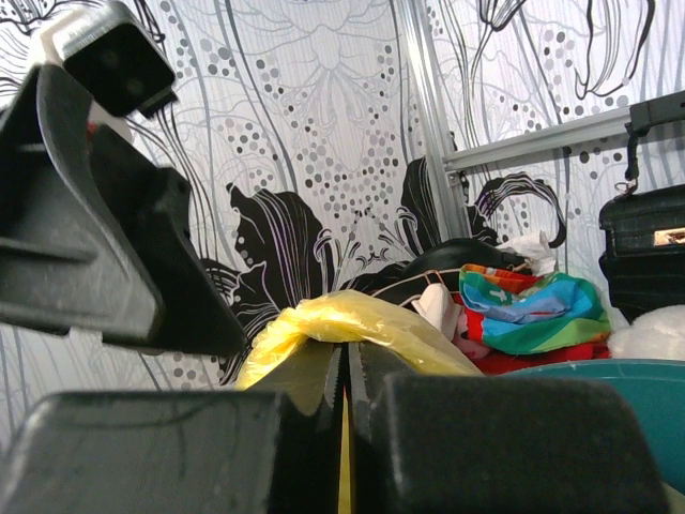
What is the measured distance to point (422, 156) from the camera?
2.701 feet

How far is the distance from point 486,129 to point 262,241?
429 millimetres

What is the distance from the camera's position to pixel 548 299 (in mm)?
596

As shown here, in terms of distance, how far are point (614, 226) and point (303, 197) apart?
1.522 feet

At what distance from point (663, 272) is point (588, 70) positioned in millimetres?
276

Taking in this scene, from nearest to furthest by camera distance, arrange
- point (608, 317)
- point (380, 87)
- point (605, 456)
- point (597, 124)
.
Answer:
point (605, 456) < point (597, 124) < point (608, 317) < point (380, 87)

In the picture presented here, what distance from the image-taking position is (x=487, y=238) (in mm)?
792

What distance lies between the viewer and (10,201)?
0.153 meters

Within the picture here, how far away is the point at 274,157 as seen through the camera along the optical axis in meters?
0.699

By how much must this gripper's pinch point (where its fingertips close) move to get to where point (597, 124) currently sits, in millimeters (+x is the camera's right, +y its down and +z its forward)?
(321, -193, 371)

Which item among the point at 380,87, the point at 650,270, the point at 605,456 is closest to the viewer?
the point at 605,456

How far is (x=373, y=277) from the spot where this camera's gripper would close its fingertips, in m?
0.654

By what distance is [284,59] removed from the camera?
2.265 feet

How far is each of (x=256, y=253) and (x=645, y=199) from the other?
1.786 ft

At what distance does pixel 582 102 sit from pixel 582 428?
64.5 cm

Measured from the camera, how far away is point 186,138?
637 mm

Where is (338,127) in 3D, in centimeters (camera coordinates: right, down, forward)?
(-1.0, -24.1, 74.2)

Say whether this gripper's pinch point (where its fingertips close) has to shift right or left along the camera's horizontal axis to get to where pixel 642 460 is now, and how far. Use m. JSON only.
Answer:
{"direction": "right", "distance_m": 0.023}

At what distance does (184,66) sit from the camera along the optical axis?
0.627 meters

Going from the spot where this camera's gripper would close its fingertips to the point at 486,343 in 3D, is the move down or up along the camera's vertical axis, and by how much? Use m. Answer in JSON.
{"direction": "down", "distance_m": 0.091}

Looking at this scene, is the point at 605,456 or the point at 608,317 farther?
the point at 608,317

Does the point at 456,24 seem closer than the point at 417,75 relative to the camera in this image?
Yes

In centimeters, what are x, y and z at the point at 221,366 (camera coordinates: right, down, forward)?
(-20.5, 17.2, 69.0)

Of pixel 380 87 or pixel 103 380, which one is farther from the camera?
pixel 380 87

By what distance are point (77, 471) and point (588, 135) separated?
2.066 ft

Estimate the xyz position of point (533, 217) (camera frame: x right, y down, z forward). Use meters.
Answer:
(0.313, -0.074, 0.685)

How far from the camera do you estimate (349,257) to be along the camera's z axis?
0.776 meters
